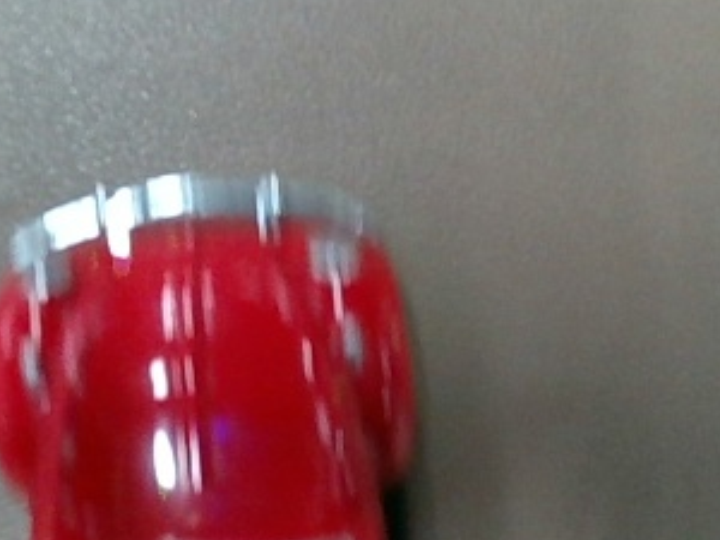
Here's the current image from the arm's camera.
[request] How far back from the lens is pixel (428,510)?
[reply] 0.120 meters
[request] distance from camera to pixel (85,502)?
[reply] 0.100 meters
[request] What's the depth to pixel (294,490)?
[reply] 0.102 meters
